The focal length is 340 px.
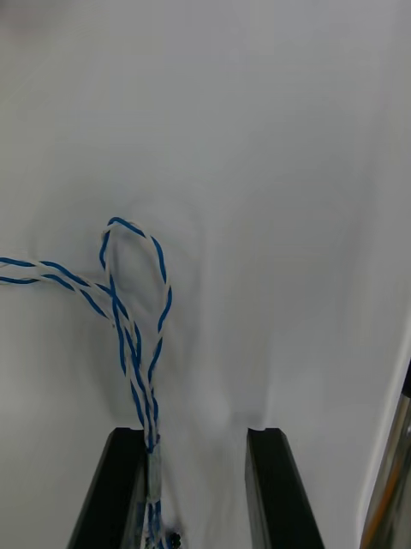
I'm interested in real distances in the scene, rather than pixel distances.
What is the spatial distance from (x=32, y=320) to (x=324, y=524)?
129 mm

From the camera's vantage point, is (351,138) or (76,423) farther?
(76,423)

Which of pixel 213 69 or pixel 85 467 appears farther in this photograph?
pixel 85 467

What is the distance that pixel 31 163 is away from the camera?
88mm

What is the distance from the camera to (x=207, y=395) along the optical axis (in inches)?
4.32

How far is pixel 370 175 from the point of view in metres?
0.09

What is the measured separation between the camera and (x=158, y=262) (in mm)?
96

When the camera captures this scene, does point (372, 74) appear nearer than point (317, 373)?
Yes

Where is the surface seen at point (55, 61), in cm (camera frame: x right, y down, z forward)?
(-3.5, -5.2, 8.1)

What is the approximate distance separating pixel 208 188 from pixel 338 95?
0.04 meters

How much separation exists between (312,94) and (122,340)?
8.6cm

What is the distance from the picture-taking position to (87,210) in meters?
0.09

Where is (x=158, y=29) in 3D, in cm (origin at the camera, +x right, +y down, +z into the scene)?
(-0.9, -5.8, 8.0)

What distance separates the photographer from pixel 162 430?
0.11 m

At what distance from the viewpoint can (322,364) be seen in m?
0.11

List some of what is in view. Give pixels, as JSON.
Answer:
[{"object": "blue-white cable", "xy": [128, 326]}]

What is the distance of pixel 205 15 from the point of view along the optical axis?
0.08 meters

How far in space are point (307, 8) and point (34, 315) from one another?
0.11 meters
